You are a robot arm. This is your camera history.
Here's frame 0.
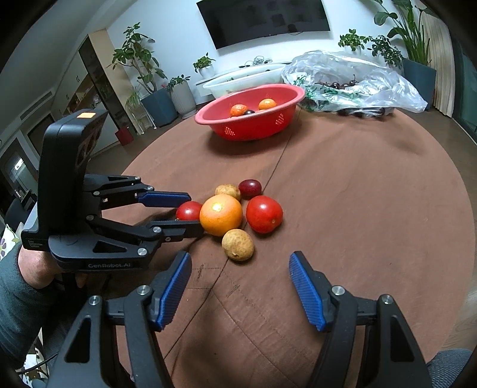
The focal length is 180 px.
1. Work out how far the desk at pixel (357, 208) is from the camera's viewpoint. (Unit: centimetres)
Its depth is about 14.7 cm.
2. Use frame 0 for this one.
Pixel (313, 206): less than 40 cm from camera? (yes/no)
yes
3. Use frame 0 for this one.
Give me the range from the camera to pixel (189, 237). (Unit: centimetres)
Around 16.8 cm.
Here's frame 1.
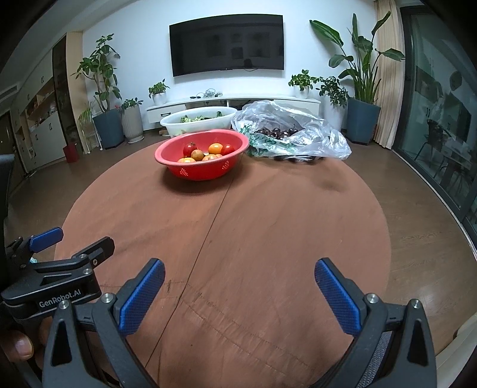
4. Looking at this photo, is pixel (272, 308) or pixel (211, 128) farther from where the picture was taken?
I'd go with pixel (211, 128).
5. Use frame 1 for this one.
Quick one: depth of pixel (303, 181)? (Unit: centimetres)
33.9 cm from the camera.
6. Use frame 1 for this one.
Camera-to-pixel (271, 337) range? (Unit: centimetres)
Depth: 13.9 cm.
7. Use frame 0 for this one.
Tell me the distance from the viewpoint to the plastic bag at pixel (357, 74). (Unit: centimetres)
The depth is 25.6 cm.
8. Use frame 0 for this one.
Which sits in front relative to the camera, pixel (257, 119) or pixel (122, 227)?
The closer one is pixel (122, 227).
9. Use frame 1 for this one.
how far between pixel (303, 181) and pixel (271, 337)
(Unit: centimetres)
Approximately 28.2 cm.
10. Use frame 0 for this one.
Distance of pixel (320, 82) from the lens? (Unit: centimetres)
It's 30.7 cm away.
